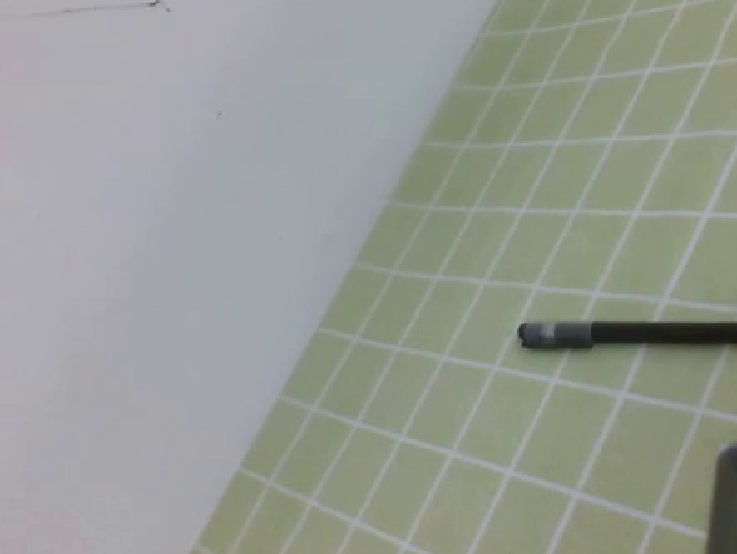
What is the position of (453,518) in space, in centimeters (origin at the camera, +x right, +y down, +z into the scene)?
(3.7, 10.6, 44.4)

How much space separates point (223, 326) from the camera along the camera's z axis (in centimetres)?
57.0

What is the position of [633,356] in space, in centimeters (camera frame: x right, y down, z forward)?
(11.0, 3.3, 41.8)

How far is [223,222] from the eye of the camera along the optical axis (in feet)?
1.849

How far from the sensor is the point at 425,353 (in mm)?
515

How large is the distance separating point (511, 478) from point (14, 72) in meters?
0.302

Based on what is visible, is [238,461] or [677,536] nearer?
[677,536]

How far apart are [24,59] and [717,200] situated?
330mm

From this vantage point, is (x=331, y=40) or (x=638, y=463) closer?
(x=638, y=463)

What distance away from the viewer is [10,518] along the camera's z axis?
0.500 m

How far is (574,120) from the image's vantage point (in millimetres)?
535

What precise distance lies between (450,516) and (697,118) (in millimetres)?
216

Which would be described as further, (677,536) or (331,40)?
(331,40)

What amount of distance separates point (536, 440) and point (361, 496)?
105 mm

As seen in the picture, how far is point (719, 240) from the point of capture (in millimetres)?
415

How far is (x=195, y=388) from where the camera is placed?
1.853 feet

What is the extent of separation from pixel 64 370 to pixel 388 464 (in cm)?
17.1

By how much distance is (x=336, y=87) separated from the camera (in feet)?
1.975

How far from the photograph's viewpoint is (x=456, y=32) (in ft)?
2.149

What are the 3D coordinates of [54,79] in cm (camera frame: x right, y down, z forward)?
(-15.5, -9.8, 50.0)

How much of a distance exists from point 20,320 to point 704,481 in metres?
0.323
